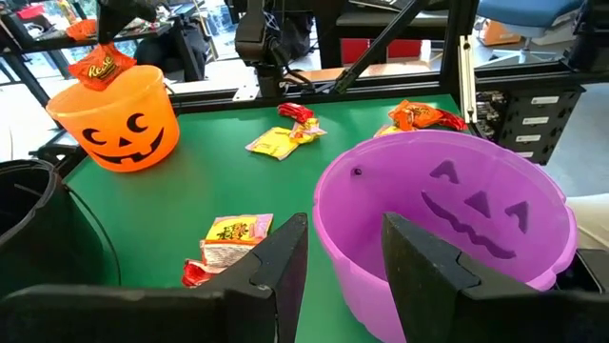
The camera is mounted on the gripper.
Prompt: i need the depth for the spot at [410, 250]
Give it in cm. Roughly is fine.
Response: 8 cm.

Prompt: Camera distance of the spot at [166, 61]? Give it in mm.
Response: 2170 mm.

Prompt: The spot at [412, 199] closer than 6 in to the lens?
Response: Nope.

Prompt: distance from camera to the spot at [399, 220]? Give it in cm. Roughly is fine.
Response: 10 cm.

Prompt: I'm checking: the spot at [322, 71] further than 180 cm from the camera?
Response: Nope.

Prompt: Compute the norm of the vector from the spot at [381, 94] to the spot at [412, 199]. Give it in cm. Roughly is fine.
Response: 34 cm.

